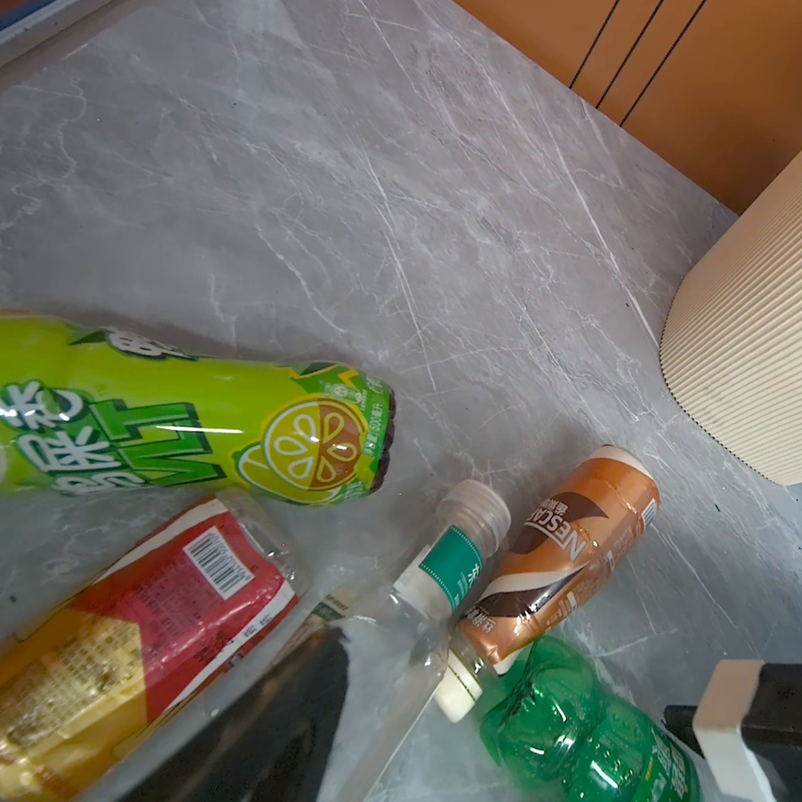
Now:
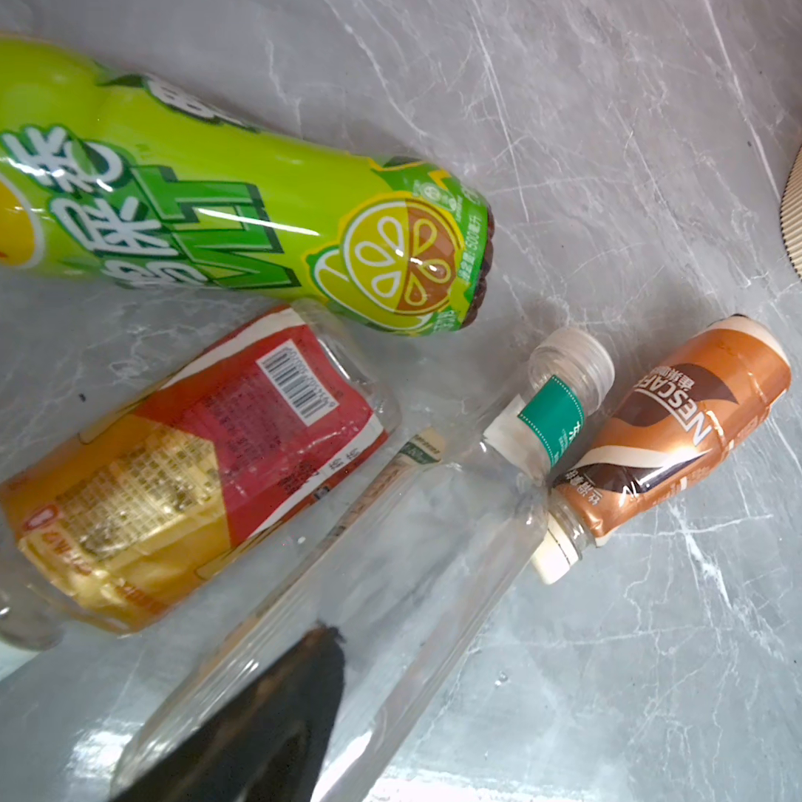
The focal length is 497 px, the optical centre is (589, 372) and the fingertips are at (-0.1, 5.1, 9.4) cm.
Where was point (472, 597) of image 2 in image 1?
[381, 748]
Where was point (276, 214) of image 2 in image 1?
[208, 422]
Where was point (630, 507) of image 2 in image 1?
[524, 630]
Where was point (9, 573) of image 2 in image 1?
out of view
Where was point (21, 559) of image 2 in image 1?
out of view
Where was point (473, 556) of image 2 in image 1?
[383, 707]
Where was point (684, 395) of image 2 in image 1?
[560, 519]
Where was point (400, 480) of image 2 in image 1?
[308, 639]
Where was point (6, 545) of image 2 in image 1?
out of view
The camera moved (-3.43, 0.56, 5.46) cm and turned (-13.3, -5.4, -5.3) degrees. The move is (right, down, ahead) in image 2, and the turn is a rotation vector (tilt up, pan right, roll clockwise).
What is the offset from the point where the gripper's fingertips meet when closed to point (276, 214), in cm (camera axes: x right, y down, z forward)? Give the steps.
Match in image 1: (208, 422)
Lens distortion: small, but non-square pixels can throw off triangulation
Estimated depth ≈ 16.7 cm
Right of the camera ≈ -10.5 cm
Down from the camera ≈ -5.0 cm
From the fingertips = (right, down, depth) - fingertips = (-10.5, -5.0, 16.7) - (-0.1, 5.1, 9.4) = (-10.4, -10.1, 7.3) cm
If I closed now, would that point be between the fingertips? no
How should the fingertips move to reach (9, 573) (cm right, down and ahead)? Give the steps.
Match in image 1: out of view, so can't triangulate
Estimated depth ≈ 13.1 cm
Right of the camera ≈ -15.3 cm
Down from the camera ≈ 5.0 cm
From the fingertips = (right, down, depth) - fingertips = (-15.3, 5.0, 13.1) - (-0.1, 5.1, 9.4) = (-15.2, -0.1, 3.7) cm
If I closed now, would that point be between the fingertips? no
